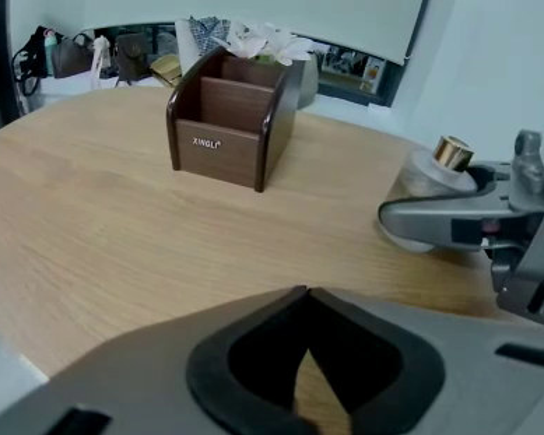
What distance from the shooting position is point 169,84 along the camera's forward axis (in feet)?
2.198

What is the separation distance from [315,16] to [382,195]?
2.673 feet

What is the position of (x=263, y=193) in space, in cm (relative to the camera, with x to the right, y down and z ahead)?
(-0.9, -2.3, 20.9)

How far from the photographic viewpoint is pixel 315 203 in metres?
0.207

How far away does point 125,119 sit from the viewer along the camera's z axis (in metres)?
0.299

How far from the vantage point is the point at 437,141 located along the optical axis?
1.993ft

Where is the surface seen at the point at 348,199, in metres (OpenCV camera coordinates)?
(0.082, -0.019, 0.216)

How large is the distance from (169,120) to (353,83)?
111.3 cm

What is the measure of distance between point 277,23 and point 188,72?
0.756m

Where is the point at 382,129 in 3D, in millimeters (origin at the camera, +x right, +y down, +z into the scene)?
(391, -313, 645)

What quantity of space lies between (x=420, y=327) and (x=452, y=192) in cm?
11.9

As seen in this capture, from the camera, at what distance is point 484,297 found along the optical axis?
0.133m

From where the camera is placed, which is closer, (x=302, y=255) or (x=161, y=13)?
(x=302, y=255)

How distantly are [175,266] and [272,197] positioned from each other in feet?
0.345

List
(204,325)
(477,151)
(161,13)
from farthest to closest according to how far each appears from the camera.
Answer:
(161,13)
(477,151)
(204,325)

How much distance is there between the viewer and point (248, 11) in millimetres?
613

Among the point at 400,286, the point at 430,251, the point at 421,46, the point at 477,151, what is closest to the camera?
the point at 400,286

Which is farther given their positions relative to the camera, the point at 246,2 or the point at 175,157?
the point at 246,2

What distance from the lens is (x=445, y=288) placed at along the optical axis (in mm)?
143

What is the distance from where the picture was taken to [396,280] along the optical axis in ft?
0.493

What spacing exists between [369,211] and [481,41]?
2.596 feet

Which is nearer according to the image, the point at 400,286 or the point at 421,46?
the point at 400,286

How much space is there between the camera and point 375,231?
18.6 cm
